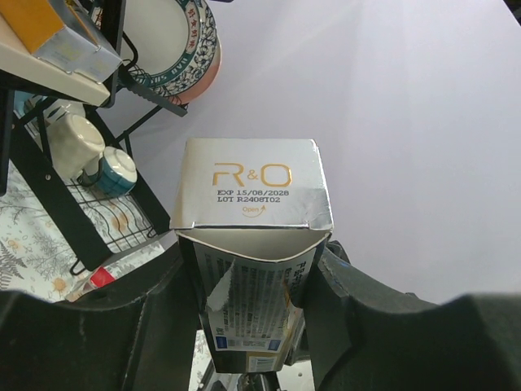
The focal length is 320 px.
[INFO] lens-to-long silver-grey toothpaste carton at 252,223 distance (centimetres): 9.1
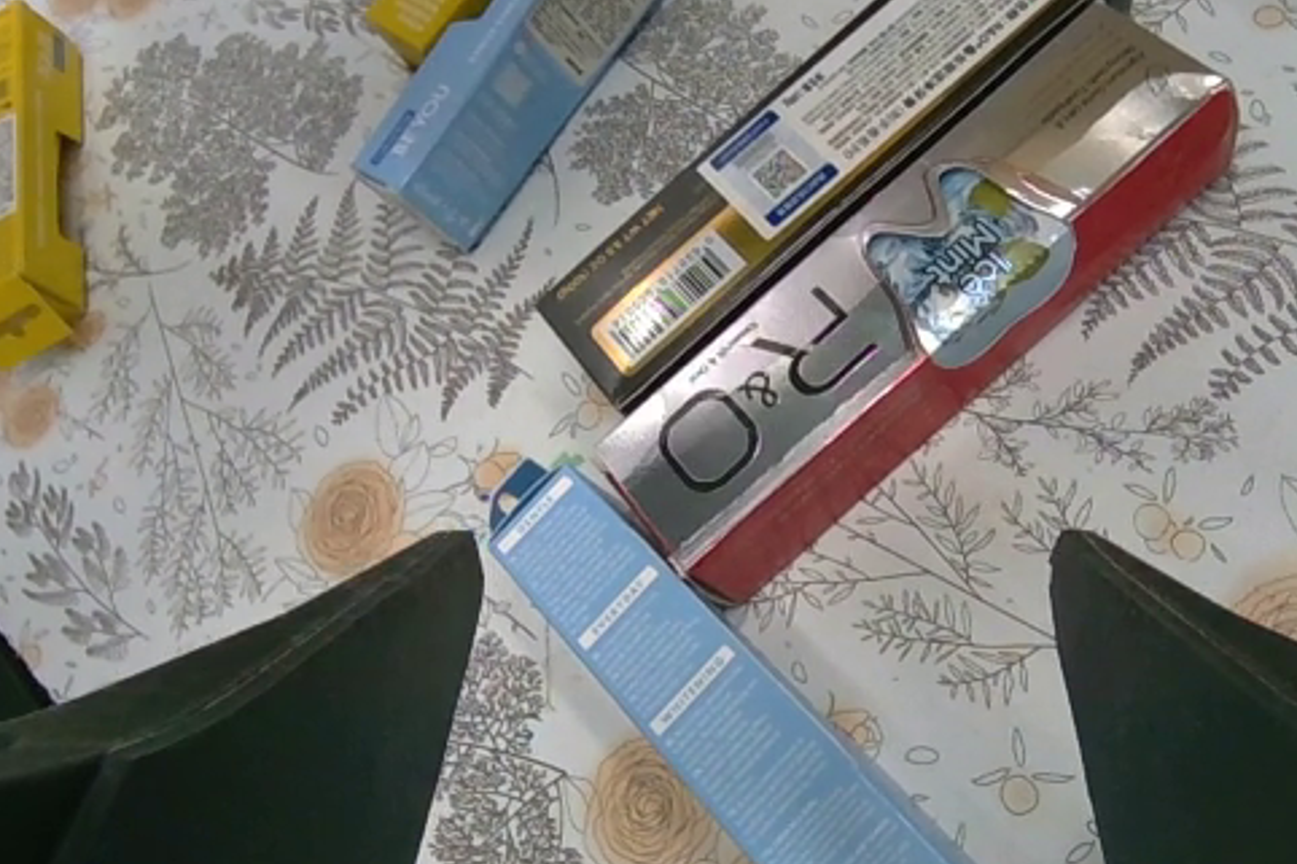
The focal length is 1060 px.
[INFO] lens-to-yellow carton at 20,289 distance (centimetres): 40.5
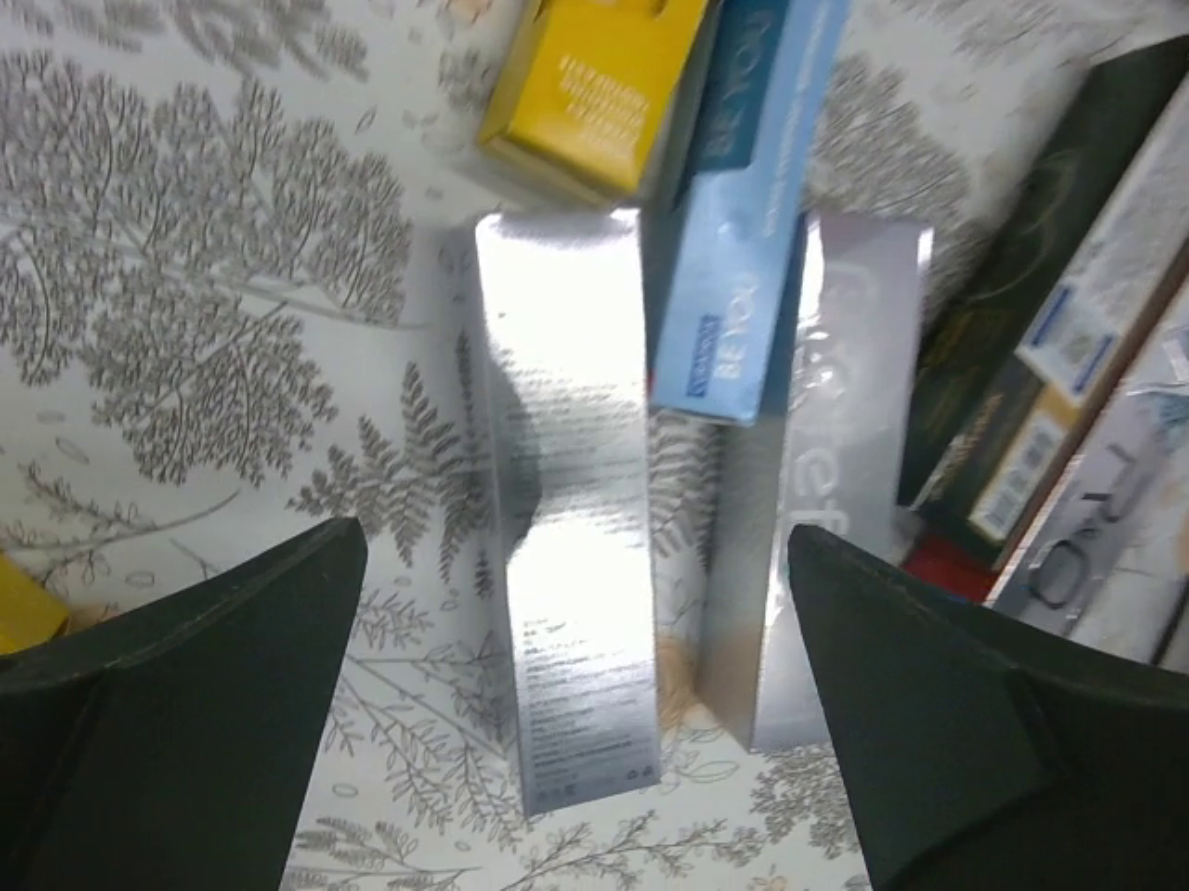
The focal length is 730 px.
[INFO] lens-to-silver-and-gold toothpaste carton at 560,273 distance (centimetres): 18.2
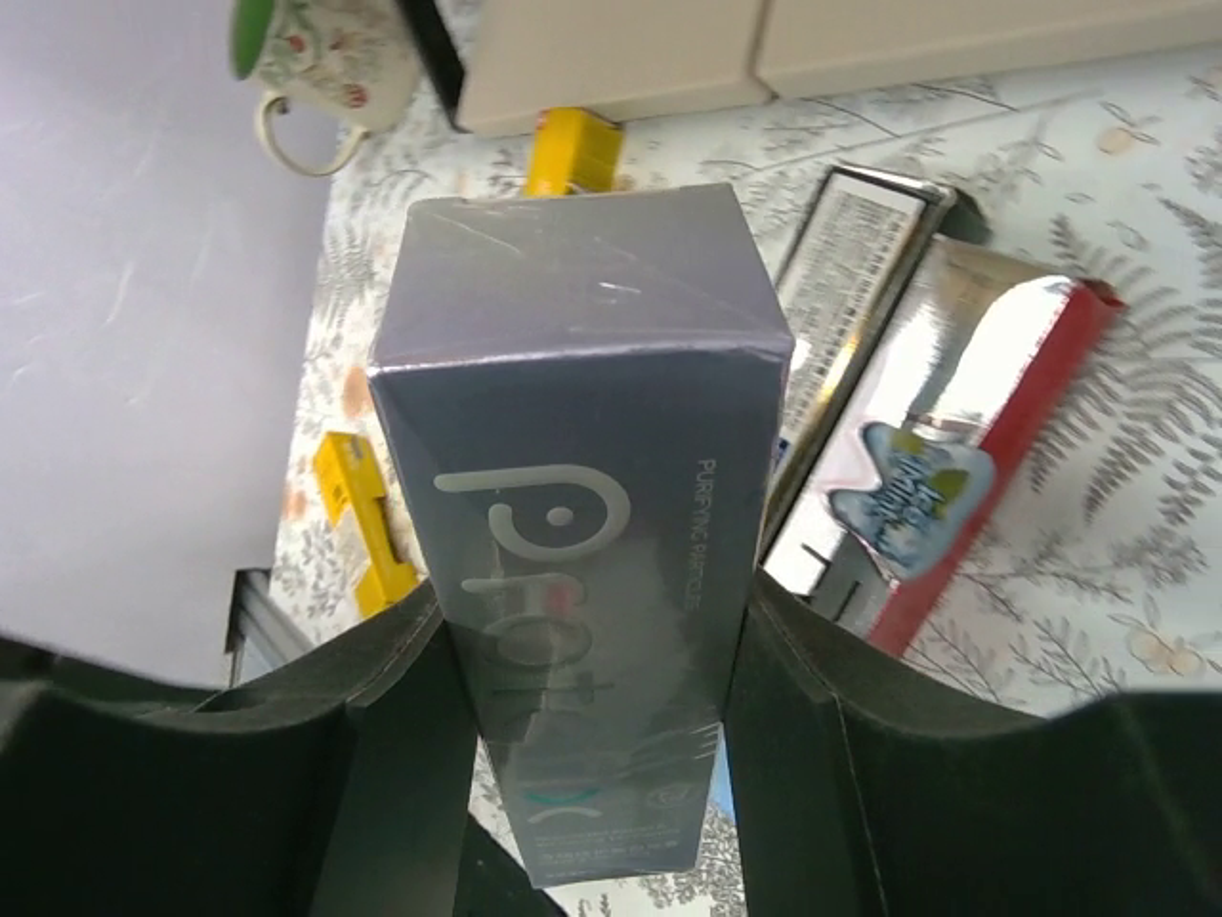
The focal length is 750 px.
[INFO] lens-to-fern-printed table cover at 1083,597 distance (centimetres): 23.8
